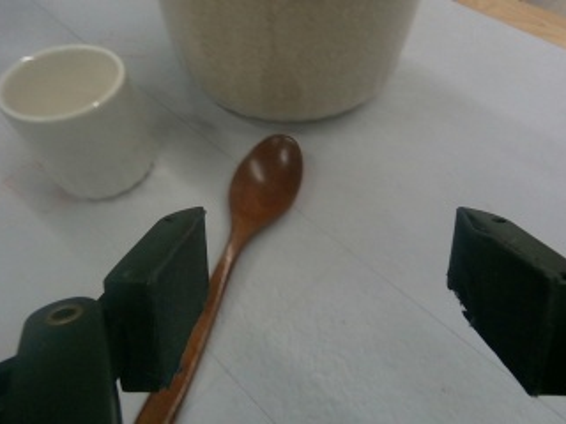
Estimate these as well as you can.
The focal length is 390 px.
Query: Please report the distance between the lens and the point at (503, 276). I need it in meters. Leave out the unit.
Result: 0.078
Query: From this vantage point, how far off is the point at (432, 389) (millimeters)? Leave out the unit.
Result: 182
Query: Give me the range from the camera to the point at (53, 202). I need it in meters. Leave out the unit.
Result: 0.242
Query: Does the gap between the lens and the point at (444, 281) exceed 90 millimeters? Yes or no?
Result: yes
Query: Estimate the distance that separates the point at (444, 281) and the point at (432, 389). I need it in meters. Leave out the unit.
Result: 0.058
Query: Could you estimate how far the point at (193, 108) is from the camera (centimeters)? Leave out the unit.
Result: 29.1
